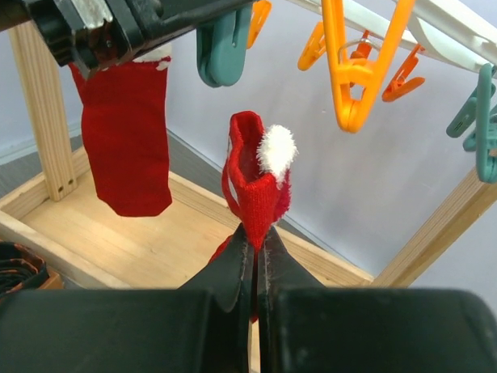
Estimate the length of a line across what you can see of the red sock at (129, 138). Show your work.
Actual span ≈ 6.7 cm
Edge pixels: (83, 143), (167, 135)
Span in pixels = √((167 - 83)² + (143 - 135)²) = 84 px
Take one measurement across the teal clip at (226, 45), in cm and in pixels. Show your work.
Actual span ≈ 1.8 cm
Edge pixels: (197, 45), (246, 45)
Span in pixels = 246 - 197 = 49 px
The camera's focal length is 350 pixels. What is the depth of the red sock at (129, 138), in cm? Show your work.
Depth = focal length × actual span / span in pixels = 350 × 6.7 / 84 = 27.9 cm
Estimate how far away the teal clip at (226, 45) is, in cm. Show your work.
Depth = focal length × actual span / span in pixels = 350 × 1.8 / 49 = 12.9 cm
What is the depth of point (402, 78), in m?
0.390
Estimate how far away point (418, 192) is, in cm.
54.5
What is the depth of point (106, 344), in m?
0.031
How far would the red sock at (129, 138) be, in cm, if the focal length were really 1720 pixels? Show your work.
Depth = focal length × actual span / span in pixels = 1720 × 6.7 / 84 = 137.2 cm
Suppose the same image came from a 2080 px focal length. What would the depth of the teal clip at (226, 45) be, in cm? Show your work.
Depth = focal length × actual span / span in pixels = 2080 × 1.8 / 49 = 76.4 cm
